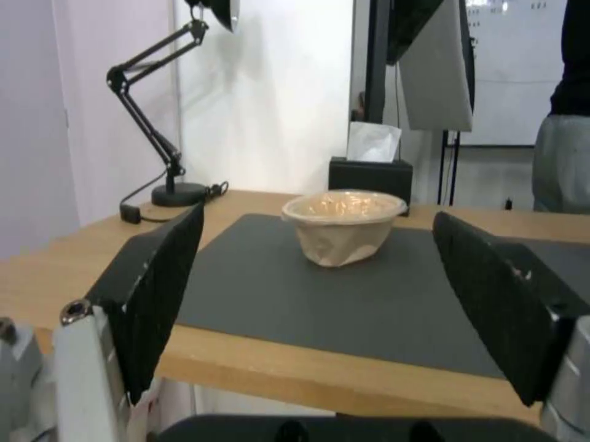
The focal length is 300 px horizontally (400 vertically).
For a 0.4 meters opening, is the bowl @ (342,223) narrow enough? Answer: Yes.
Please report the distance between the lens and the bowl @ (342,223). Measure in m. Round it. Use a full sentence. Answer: The bowl @ (342,223) sits 0.41 meters from the camera.
